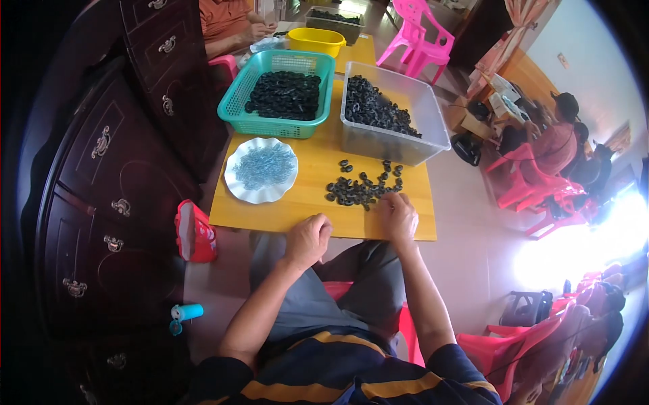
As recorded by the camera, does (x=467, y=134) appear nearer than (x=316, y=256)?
No

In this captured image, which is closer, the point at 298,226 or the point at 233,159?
the point at 298,226

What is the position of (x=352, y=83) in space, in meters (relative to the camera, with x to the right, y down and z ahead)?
(0.040, -0.355, 0.543)

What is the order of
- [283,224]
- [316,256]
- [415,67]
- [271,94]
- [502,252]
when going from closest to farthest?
1. [316,256]
2. [283,224]
3. [271,94]
4. [502,252]
5. [415,67]

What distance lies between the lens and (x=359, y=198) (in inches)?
20.66

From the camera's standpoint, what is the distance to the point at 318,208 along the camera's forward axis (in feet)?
1.588

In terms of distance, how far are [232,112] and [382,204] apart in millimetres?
488

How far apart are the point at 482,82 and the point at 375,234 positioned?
6.539 feet

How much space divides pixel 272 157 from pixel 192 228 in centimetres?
66.2

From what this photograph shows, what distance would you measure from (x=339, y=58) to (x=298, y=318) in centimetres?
96.3

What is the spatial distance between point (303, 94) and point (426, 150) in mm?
420

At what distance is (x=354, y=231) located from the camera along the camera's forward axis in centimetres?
48.6

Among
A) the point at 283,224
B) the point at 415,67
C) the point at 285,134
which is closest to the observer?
the point at 283,224

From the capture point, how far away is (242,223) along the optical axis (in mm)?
449

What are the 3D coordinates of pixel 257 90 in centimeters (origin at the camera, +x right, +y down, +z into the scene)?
(-27.3, -37.7, 58.5)

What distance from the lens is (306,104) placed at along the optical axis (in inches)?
23.52

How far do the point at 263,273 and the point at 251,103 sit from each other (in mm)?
502

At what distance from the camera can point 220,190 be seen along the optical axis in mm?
462

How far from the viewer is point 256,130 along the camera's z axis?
50.5 centimetres

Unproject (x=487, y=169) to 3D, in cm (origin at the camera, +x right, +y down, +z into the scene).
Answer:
(120.8, -27.7, 137.0)

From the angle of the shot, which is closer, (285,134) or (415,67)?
(285,134)

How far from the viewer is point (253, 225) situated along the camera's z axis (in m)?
0.455

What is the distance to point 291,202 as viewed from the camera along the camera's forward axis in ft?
1.538
